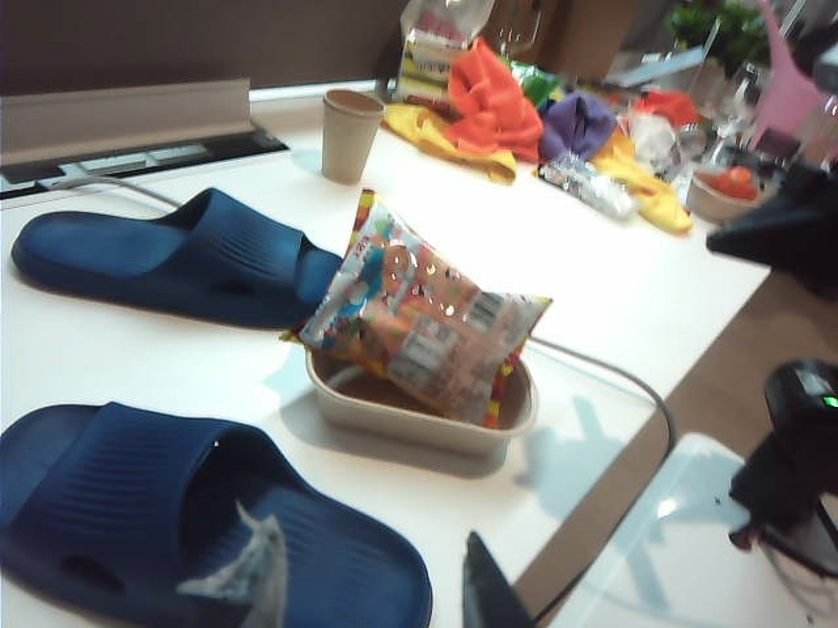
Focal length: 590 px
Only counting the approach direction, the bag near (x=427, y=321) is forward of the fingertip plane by 325 mm.
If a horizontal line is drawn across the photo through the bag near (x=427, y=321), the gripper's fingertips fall below it.
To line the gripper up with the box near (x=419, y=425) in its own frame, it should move 1 mm left and 207 mm down.
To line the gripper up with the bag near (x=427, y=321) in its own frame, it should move 4 mm right and 141 mm down.
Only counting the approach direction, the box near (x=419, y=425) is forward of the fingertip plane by 283 mm.
